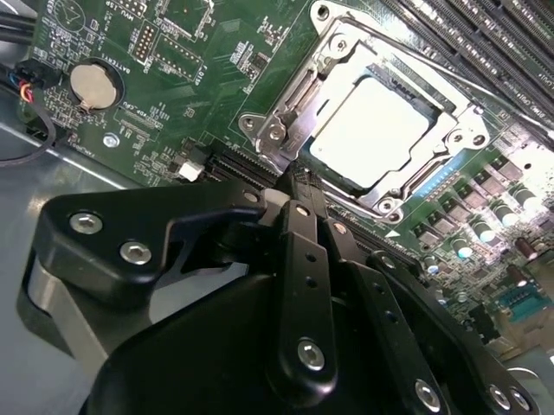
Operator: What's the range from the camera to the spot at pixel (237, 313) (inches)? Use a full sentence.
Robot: As far as I can tell, the spot at pixel (237, 313) is 2.9 inches from the camera.
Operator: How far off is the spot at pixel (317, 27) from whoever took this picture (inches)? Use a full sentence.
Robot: In camera coordinates, the spot at pixel (317, 27) has a depth of 5.4 inches.
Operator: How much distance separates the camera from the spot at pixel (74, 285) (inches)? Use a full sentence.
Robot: The photo places the spot at pixel (74, 285) at a depth of 2.7 inches.
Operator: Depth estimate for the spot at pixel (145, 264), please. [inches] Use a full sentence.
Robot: Looking through the camera, the spot at pixel (145, 264) is about 2.7 inches away.
